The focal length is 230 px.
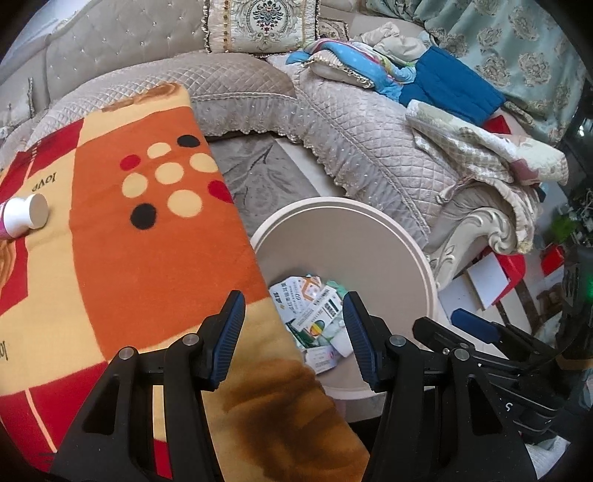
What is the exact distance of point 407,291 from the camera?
320 millimetres

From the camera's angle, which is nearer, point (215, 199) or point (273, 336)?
point (273, 336)

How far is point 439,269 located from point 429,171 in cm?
28.4

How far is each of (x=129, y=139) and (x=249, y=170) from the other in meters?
0.735

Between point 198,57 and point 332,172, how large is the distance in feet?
2.995

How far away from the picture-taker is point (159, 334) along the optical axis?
5.06 inches

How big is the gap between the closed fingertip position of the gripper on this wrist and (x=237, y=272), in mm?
58

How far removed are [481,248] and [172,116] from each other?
36.34 inches

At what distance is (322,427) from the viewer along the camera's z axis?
11.6 centimetres

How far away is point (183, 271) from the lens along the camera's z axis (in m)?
0.157

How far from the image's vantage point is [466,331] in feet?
0.523

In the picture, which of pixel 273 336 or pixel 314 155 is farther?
pixel 314 155

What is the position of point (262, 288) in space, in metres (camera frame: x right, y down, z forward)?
(-0.023, 0.035, 0.169)

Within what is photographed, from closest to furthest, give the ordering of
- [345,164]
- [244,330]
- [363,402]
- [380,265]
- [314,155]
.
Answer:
[244,330], [380,265], [363,402], [345,164], [314,155]

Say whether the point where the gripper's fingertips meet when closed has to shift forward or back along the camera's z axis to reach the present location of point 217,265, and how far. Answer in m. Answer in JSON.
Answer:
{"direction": "forward", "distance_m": 0.036}

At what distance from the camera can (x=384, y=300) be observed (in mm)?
380

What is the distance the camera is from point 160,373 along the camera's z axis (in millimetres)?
64

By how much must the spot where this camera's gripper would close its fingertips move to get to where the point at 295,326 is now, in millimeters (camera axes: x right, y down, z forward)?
(3, 117, 262)

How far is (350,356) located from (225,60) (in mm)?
1209

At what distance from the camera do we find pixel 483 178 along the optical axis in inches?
14.89

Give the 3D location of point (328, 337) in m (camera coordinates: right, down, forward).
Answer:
(0.068, 0.187, 0.419)

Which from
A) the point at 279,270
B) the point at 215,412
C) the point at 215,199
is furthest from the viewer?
the point at 279,270

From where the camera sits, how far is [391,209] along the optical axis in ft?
2.120

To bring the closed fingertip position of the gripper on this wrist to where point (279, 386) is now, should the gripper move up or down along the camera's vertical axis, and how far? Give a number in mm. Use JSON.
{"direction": "down", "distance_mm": 58}

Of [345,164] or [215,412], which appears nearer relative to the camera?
[215,412]

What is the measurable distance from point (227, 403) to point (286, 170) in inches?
38.17

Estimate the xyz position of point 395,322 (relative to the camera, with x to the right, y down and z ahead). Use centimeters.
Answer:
(17.1, 13.3, 34.0)
